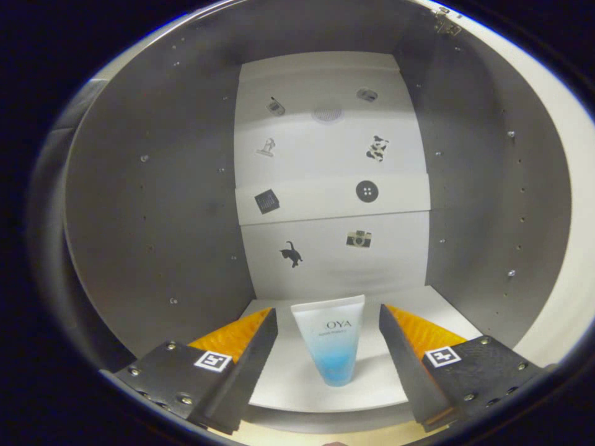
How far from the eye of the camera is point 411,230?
0.31m

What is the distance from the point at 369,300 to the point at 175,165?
371 millimetres

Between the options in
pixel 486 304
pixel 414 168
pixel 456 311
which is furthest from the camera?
pixel 414 168

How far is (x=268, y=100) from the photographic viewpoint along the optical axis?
0.33 m

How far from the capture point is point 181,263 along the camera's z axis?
0.653 feet

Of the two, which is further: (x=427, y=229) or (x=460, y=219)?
(x=427, y=229)

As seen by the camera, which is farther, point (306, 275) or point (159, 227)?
point (306, 275)

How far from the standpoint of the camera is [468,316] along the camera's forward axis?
17.7 centimetres

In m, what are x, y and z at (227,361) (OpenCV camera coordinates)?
(-0.035, 0.069, 0.066)

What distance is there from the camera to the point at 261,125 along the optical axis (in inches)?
13.43

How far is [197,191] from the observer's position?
24.3 centimetres

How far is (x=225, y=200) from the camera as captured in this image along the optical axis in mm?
320

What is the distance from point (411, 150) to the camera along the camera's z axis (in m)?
0.30

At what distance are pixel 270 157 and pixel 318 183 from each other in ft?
0.33

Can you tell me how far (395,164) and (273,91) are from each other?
0.970 feet

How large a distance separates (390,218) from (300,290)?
0.716ft

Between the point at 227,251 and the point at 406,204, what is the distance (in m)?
0.31

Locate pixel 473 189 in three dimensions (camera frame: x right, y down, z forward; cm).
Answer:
(21.3, -5.1, 17.8)

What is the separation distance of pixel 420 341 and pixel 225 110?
0.43 m

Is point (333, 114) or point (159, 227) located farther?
point (333, 114)

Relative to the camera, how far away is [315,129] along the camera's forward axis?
328mm

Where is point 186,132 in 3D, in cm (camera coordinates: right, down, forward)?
(-14.7, -13.2, 20.8)

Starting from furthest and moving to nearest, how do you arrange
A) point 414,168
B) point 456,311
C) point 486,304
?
point 414,168
point 456,311
point 486,304
